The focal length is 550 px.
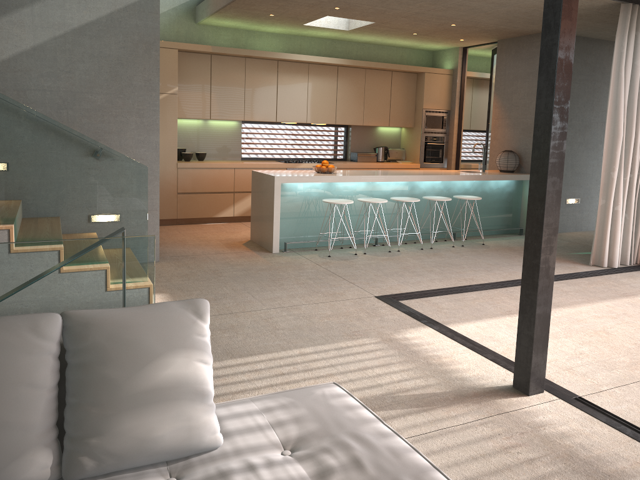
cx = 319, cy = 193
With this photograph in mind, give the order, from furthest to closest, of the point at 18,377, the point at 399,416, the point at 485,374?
the point at 485,374 > the point at 399,416 > the point at 18,377

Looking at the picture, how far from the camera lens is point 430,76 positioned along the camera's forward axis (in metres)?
9.55

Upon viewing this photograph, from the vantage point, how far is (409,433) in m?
2.70

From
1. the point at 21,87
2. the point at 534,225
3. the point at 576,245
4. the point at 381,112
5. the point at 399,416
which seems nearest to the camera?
the point at 399,416

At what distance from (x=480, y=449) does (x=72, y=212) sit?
10.7 ft

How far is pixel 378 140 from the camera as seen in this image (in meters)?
9.97

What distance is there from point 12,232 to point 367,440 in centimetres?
319

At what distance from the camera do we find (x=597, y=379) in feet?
11.2

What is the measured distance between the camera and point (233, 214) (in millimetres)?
8315

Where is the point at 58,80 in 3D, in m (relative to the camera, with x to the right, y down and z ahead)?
(-2.48, -1.07, 5.23)

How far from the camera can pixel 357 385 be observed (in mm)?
3190

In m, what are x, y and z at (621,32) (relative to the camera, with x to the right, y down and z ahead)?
(3.31, -1.77, 6.06)

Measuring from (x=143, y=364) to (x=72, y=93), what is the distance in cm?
428

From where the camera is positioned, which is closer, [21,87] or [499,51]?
[21,87]

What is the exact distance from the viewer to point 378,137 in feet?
32.7

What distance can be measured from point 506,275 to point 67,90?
15.7ft

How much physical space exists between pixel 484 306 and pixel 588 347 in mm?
983

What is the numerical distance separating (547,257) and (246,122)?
658 centimetres

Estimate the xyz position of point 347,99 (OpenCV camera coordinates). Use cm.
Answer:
(45, -157, 914)

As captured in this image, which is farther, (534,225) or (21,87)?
(21,87)

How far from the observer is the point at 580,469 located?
8.07 ft

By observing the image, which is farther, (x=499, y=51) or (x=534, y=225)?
(x=499, y=51)

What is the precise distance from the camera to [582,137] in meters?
8.45
